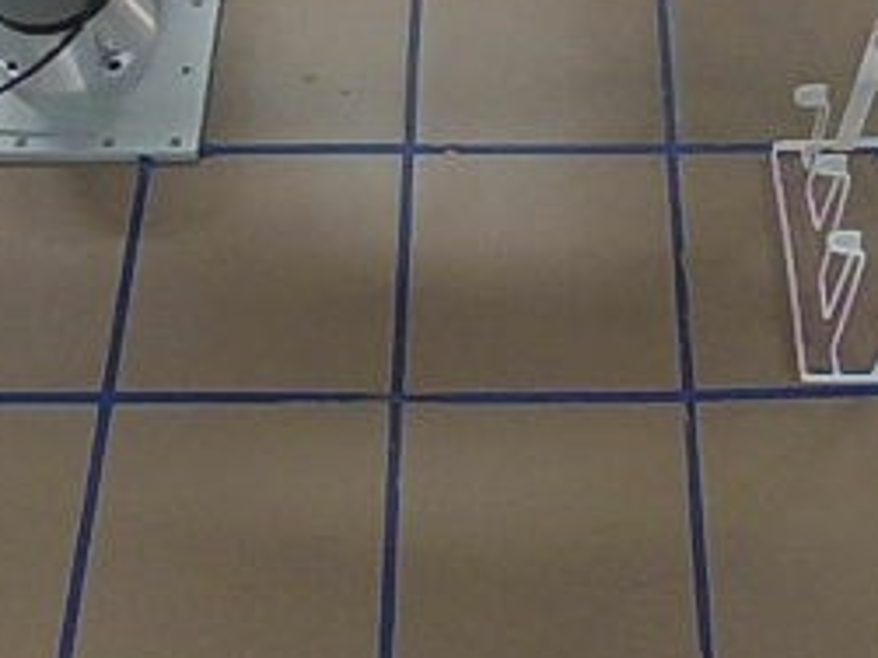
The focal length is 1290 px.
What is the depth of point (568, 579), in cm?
98.8
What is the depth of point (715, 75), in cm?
121.9
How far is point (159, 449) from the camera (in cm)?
104.2
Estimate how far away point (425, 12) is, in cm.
125.6
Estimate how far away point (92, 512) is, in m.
1.016
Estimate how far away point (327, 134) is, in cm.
118.7
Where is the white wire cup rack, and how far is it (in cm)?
(876, 264), 111.1 cm
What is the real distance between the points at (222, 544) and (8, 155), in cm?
42.7
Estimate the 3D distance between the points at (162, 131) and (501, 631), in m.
0.542
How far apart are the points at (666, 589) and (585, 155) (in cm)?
39.5
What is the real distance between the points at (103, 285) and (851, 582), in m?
0.665
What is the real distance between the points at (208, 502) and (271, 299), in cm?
17.9
